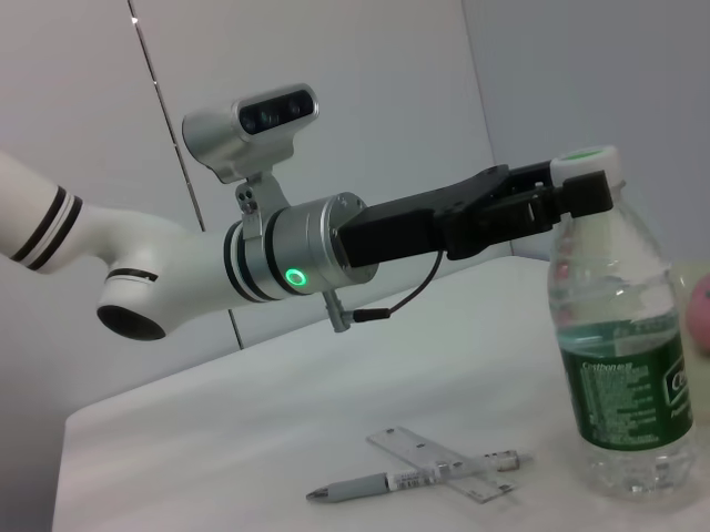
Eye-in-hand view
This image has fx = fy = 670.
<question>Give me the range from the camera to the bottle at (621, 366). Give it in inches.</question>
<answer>The depth of the bottle at (621, 366) is 13.3 in.</answer>
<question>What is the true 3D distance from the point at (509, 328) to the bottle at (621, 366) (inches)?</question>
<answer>The Euclidean distance from the point at (509, 328) to the bottle at (621, 366) measures 12.7 in.</answer>
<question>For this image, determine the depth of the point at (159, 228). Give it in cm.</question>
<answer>In this image, the depth of the point at (159, 228) is roughly 46.7 cm.</answer>
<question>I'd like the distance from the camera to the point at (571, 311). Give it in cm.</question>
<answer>Relative to the camera, the point at (571, 311) sits at a depth of 34.6 cm.</answer>
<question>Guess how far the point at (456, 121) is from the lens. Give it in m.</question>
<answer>The distance from the camera to the point at (456, 121) is 0.892 m.</answer>
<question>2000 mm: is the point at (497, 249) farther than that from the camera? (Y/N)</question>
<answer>N</answer>
